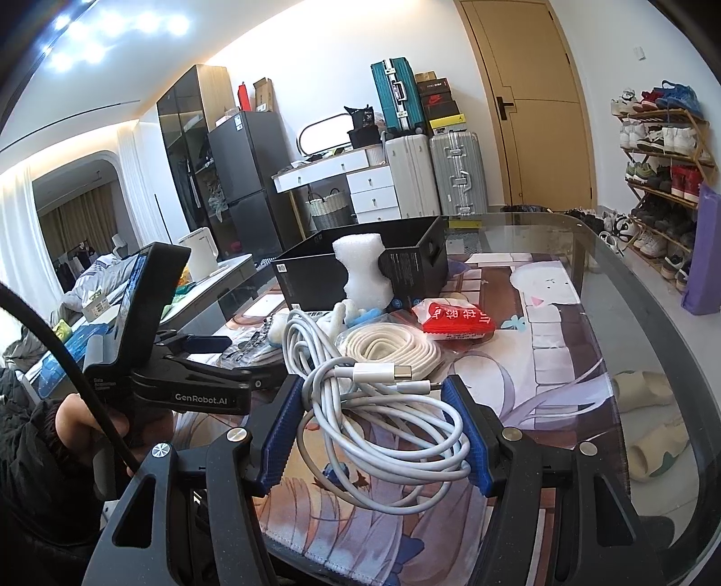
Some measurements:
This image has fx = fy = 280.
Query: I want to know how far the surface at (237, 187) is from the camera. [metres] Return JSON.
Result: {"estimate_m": 2.104}
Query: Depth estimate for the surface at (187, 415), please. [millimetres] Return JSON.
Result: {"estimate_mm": 206}
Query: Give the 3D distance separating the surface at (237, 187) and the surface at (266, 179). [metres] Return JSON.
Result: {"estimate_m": 0.315}
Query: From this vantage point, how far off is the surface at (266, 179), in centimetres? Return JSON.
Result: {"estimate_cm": 206.3}
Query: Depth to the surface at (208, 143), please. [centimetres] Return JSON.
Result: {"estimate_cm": 197.5}
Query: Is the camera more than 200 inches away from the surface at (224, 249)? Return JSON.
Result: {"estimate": false}
